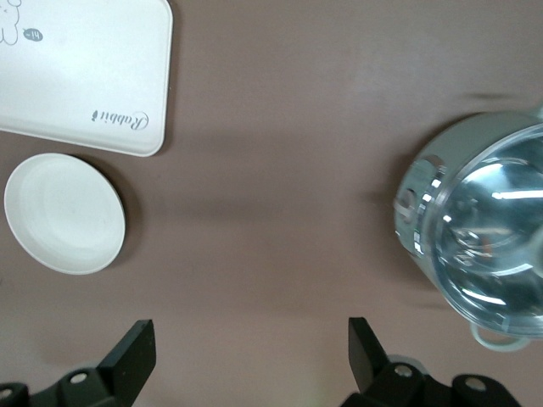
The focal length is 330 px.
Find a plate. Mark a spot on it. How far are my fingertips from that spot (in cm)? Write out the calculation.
Where the fingertips would meet: at (251, 324), depth ≈ 16.4 cm
Plate: at (64, 213), depth ≈ 52.8 cm
Ahead = object depth - fingertip depth = 52.8 - 16.4 = 36.4 cm
Right of the fingertips ≈ -32.9 cm
Down from the fingertips ≈ -4.6 cm
Straight-line distance = √(ahead² + right² + down²) = √(36.4² + (-32.9)² + (-4.6)²) = 49.3 cm
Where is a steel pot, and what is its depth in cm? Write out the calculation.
Position in the image: (484, 247)
Edges: (468, 118), (468, 320)
Size in pixels = 320 - 118 = 202 px
Real size ≈ 24.1 cm
Depth = focal length × real size / size in pixels = 330 × 24.1 / 202 = 39.4 cm
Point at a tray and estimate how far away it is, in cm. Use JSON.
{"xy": [102, 75], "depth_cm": 45.9}
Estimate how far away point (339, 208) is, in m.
0.482
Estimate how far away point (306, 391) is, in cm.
58.5
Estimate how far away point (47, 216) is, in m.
0.533
